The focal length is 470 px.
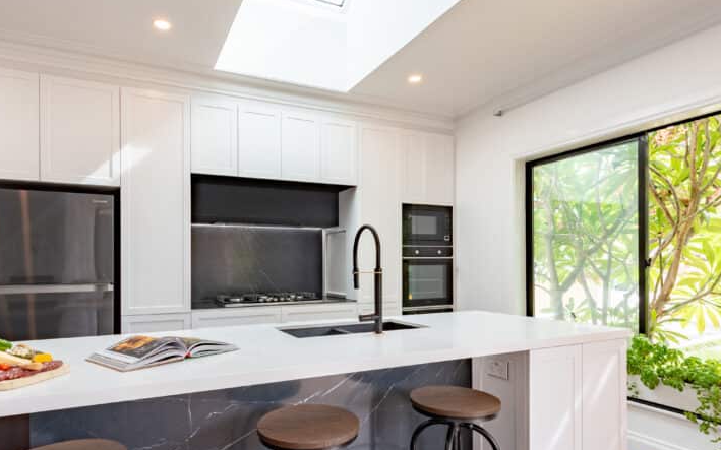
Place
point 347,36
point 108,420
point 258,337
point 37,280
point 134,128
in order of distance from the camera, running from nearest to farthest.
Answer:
point 108,420
point 258,337
point 37,280
point 134,128
point 347,36

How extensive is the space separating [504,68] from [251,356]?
297 cm

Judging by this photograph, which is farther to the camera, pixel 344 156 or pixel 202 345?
pixel 344 156

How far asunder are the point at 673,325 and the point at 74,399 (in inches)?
143

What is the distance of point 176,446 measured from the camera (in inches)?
57.6

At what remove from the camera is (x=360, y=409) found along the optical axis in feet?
6.04

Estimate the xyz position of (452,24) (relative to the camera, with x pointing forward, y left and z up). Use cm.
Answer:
(295, -53, 118)

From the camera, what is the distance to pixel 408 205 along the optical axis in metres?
4.45

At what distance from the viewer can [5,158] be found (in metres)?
2.87

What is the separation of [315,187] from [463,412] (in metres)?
2.96

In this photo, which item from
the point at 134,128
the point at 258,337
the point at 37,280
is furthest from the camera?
the point at 134,128

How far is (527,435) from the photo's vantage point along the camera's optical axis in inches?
74.5

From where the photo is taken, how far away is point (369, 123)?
14.1 ft

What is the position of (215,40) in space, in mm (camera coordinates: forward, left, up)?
(3069, 957, 1183)

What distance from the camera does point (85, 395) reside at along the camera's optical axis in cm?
107

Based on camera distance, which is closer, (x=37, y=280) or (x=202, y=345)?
(x=202, y=345)

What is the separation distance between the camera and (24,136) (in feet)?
9.62

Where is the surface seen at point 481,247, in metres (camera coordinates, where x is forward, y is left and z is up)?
(4.35, -1.08, -0.22)

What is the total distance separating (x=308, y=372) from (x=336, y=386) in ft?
1.42

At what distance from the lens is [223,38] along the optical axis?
3041 millimetres

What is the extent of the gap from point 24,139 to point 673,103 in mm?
4055

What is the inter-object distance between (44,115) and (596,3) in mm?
3402

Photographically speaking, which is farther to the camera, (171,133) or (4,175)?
(171,133)
